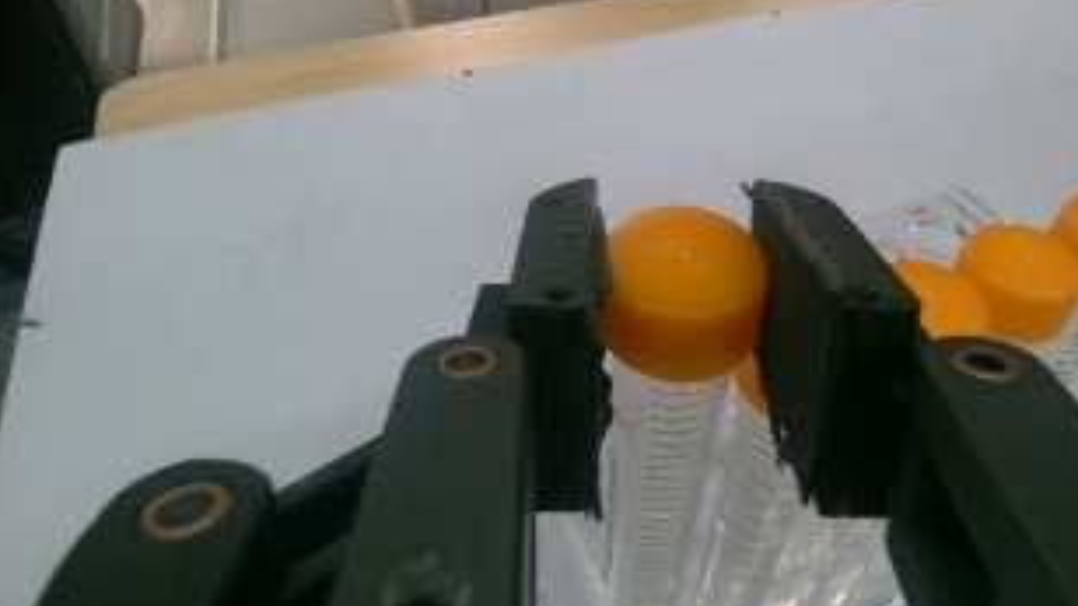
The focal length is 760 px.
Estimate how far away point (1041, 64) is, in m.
0.44
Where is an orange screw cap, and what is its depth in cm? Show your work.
Location: (1023, 267)
Edges: (997, 226), (1055, 335)
Span in the image = sqrt((1055 - 997)^2 + (335 - 226)^2) = 123 px
Physical span: about 2.1 cm
Depth = focal length * physical span / span in the image = 760 * 2.1 / 123 = 13.0 cm
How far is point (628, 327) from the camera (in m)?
0.10
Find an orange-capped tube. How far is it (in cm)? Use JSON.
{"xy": [950, 303], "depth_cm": 12.6}
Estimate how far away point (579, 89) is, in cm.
40.9
